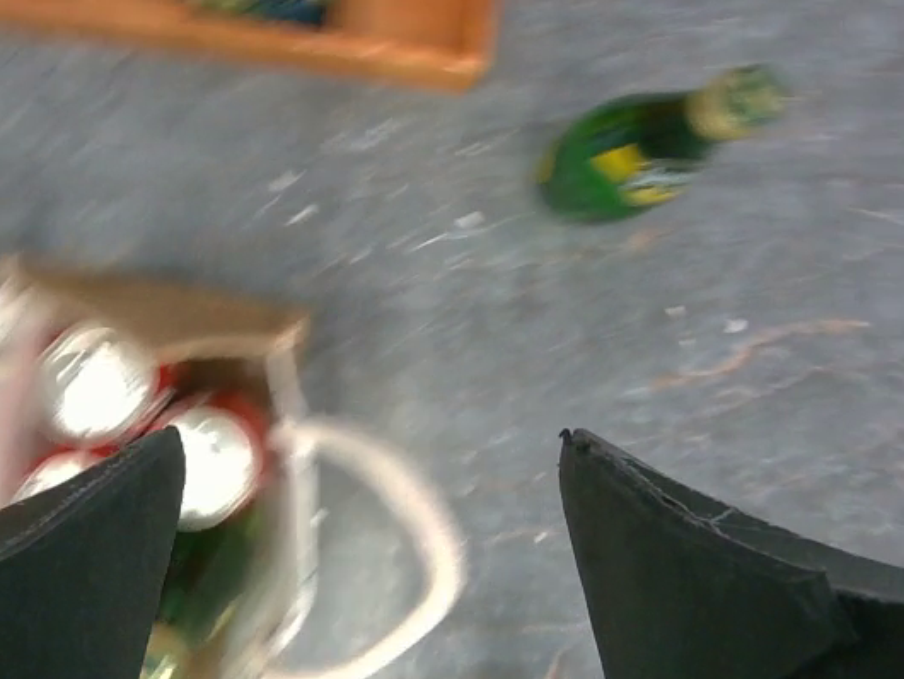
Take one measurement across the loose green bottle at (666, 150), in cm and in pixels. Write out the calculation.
Actual size: about 5.1 cm
Edge pixels: (644, 94), (682, 189)
Apparent size = sqrt((682 - 644)^2 + (189 - 94)^2) = 102 px
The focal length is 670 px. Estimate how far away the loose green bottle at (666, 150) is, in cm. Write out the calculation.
Depth = focal length * actual size / apparent size = 670 * 5.1 / 102 = 33.5 cm
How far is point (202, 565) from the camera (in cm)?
34.0
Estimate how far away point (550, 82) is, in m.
0.443
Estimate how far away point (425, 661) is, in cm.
47.3
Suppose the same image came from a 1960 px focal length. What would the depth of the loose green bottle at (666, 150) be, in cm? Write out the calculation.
Depth = focal length * actual size / apparent size = 1960 * 5.1 / 102 = 98.0 cm
